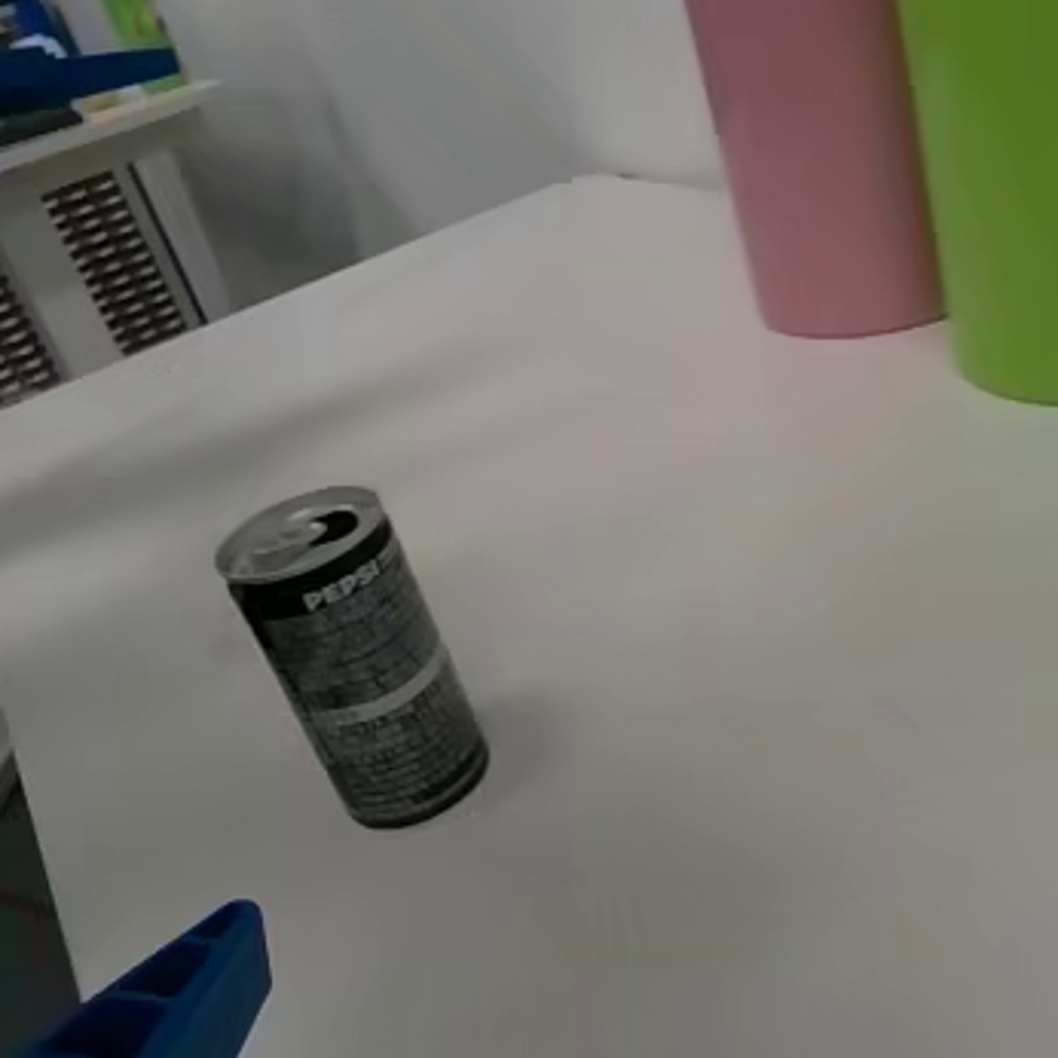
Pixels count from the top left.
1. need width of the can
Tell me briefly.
Something like 5 cm.
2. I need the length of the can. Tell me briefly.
Approximately 11 cm.
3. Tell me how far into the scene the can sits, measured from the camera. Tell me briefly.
Approximately 36 cm.
